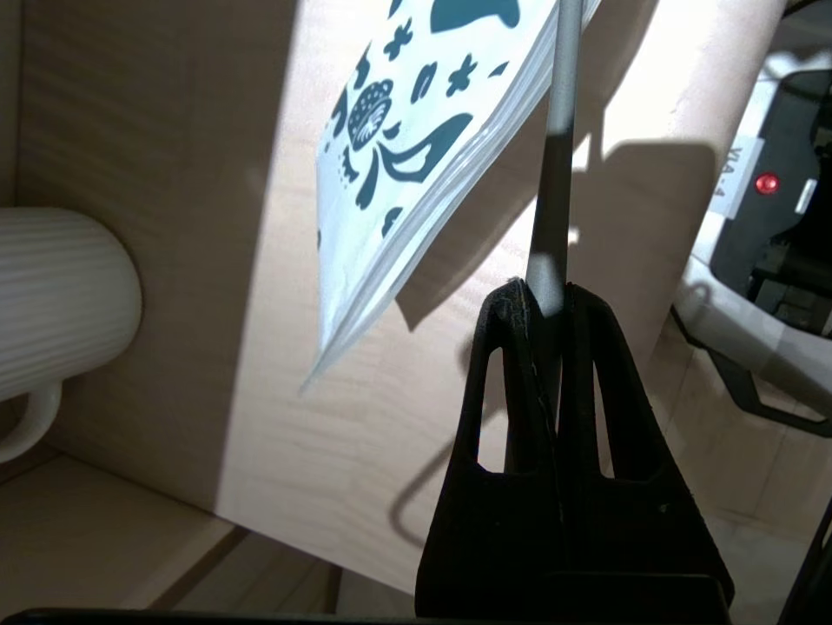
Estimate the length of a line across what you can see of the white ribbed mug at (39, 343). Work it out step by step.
Real size: about 12.0 cm
Edges: (39, 208), (39, 439)
Apparent size = 439 - 208 = 231 px
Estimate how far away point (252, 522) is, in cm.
32.8
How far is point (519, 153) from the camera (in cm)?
25.4
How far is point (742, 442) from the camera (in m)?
1.040
